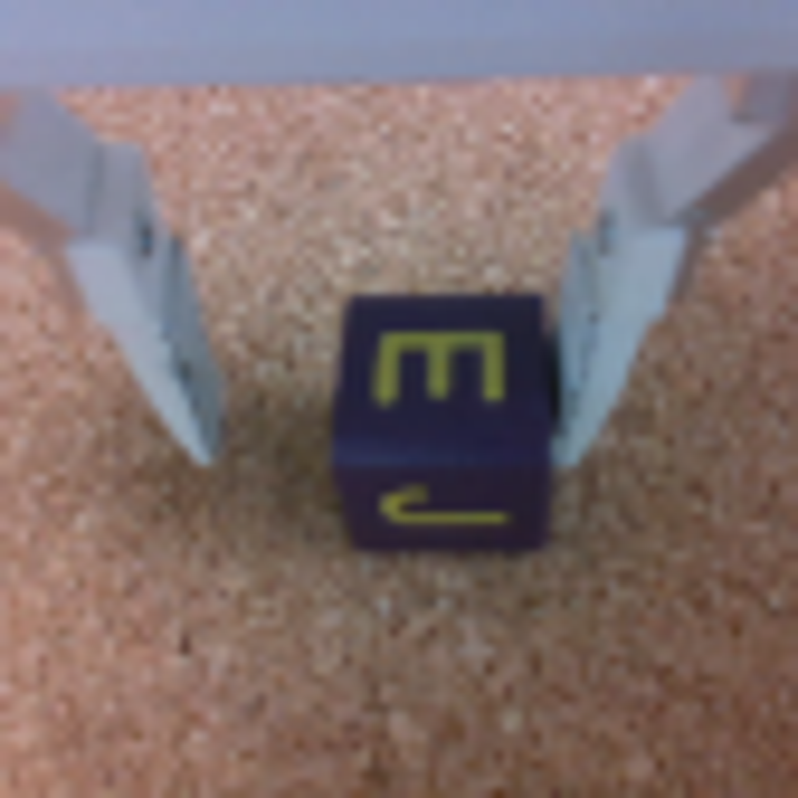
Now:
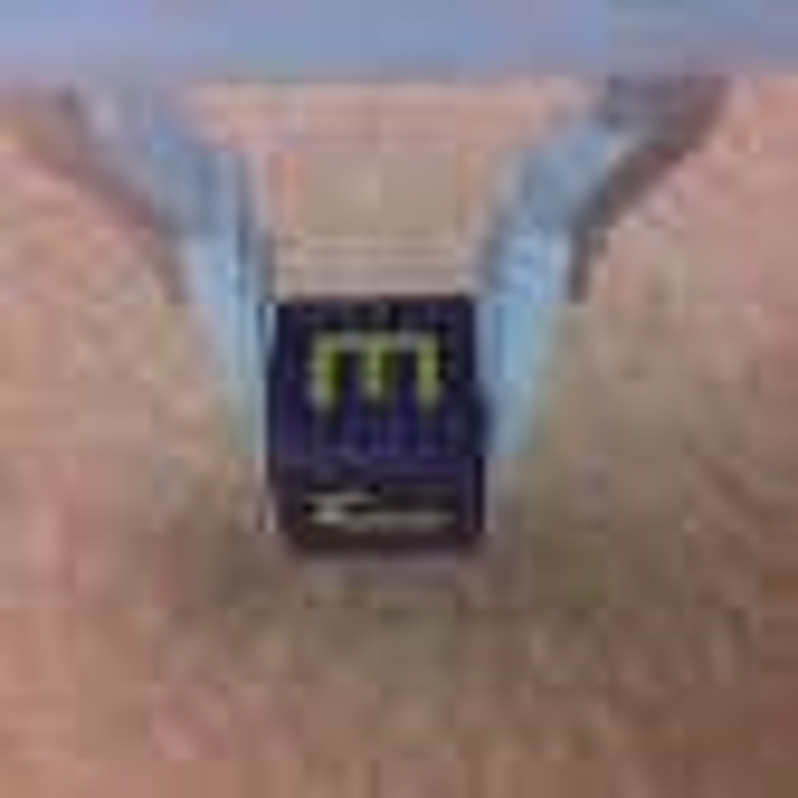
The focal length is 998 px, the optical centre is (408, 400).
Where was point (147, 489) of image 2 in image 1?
out of view
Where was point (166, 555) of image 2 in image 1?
out of view
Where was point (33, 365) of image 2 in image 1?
out of view
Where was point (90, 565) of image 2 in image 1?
out of view
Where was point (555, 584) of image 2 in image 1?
hidden
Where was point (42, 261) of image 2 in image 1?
out of view
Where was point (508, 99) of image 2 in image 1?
out of view
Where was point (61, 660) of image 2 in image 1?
out of view
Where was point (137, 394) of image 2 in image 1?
out of view
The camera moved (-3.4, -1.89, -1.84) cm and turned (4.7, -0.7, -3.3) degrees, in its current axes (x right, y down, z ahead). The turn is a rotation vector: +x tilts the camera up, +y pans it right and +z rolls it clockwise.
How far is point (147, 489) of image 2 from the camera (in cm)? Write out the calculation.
Same point in image 1: out of view, so can't triangulate
Depth ≈ 23.4 cm
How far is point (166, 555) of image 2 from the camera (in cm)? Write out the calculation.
Same point in image 1: out of view, so can't triangulate
Depth ≈ 22.5 cm
